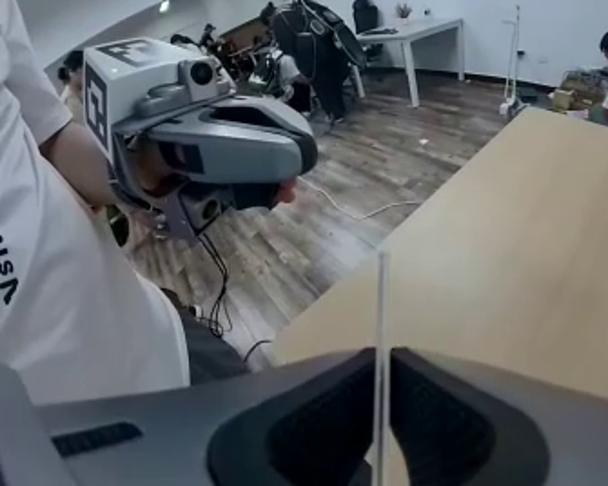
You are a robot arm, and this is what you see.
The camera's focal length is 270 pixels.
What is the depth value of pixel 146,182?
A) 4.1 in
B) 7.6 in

B) 7.6 in

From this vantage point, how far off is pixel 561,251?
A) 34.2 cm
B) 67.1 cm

A) 34.2 cm

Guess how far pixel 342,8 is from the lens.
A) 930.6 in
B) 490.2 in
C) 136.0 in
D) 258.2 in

C) 136.0 in

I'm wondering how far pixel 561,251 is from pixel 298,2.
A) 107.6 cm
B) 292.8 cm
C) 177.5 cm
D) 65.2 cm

B) 292.8 cm

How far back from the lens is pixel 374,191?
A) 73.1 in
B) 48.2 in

A) 73.1 in

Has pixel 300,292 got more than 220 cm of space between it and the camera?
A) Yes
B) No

B) No

